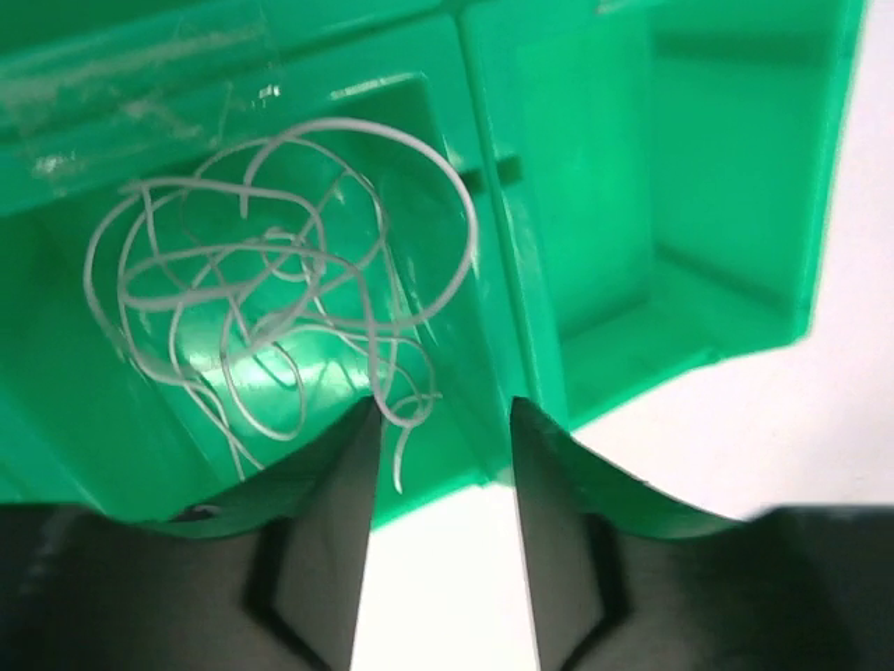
Operator: Lateral shift needed to align the end effector with the green divided tray @ (640,147)?
Options: 8.1cm to the left | 8.1cm to the right
Robot: 8.1cm to the right
Operator: How far is it, along the gripper's heading, from the fingertips to the green divided tray @ (640,147)?
Options: 12.8cm | 3.2cm | 6.4cm | 25.4cm
Robot: 12.8cm
